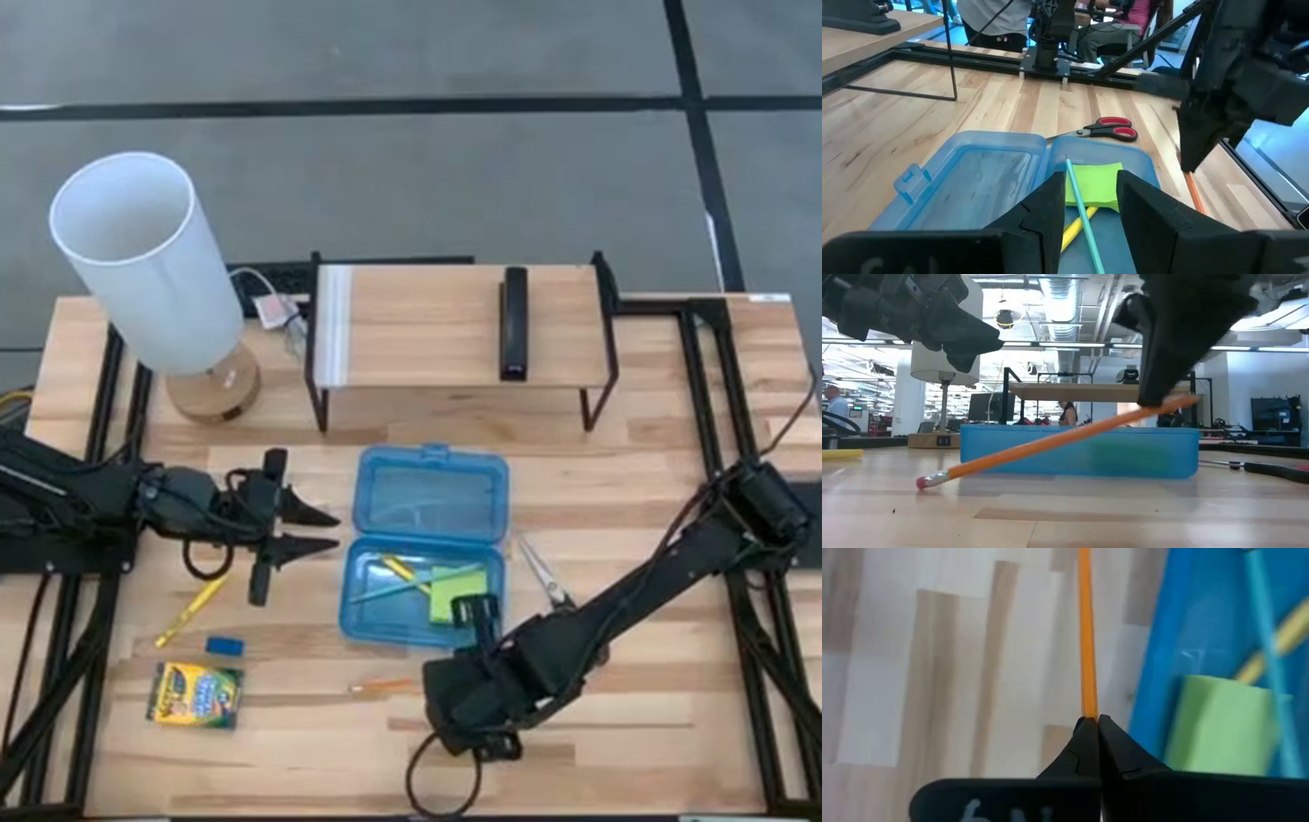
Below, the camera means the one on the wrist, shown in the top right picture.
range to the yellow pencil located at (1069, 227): 25.9 centimetres.
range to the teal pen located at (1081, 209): 27.1 centimetres.
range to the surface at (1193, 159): 27.7 centimetres.
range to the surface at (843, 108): 39.3 centimetres.
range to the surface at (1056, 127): 44.0 centimetres.
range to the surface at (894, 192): 27.7 centimetres.
